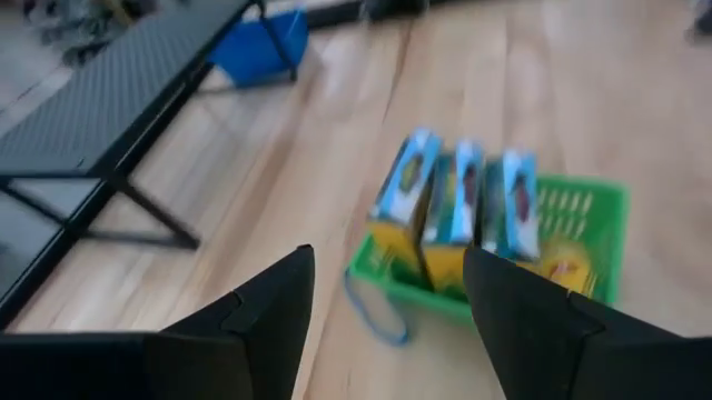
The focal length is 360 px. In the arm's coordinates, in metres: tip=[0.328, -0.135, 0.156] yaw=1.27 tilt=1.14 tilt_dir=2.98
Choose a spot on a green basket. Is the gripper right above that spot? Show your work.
Green basket: at (582, 201)
Spot straight below the gripper: below the image
Gap right in the image ≈ 0.109 m
Gap up in the image ≈ 0.106 m
Image right, in the arm's axes = (cos(yaw), sin(yaw)) = (cos(1.27), sin(1.27)) = (0.296, 0.955)
Image up, in the arm's axes = (-sin(yaw), cos(yaw)) = (-0.955, 0.296)
Move = gap right * image right + gap up * image up = 0.109 * (0.296, 0.955) + 0.106 * (-0.955, 0.296) = (-0.069, 0.135) m
Goal = tip + move = (0.328, -0.135) + (-0.069, 0.135) = (0.259, 0.000) m
Length of the move = sqrt((-0.069)^2 + 0.135^2) = 0.152 m
Lined up (within 0.02 m)? 0.152 >= 0.02, so no
